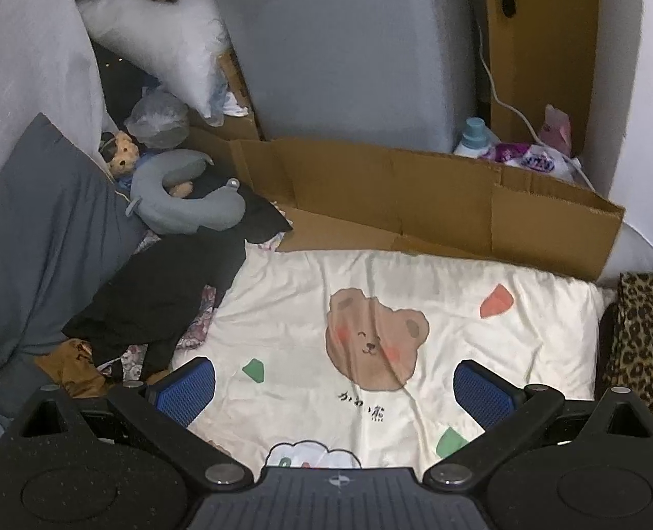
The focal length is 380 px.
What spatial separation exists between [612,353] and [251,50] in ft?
2.762

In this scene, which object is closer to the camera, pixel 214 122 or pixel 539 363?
pixel 539 363

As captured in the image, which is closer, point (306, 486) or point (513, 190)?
point (306, 486)

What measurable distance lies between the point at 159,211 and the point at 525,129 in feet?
2.766

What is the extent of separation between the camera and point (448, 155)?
0.633 m

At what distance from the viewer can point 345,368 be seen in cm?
62.1

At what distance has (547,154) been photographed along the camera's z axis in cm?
55.3

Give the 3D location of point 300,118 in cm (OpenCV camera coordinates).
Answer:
(-5.5, -30.7, 75.7)

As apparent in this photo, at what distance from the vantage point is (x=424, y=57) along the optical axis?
55.5 cm

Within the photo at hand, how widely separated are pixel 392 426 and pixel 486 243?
16.40 inches

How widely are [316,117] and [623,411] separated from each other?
2.494 feet

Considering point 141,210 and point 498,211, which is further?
point 141,210

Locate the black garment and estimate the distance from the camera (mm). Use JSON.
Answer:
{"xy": [165, 282], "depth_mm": 715}

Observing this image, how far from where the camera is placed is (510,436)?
65 mm

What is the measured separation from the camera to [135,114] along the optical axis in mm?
730

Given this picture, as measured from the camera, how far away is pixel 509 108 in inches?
29.43

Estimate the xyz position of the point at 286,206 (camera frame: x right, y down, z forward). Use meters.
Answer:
(-0.100, -0.143, 0.932)

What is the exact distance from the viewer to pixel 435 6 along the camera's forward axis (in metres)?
0.492
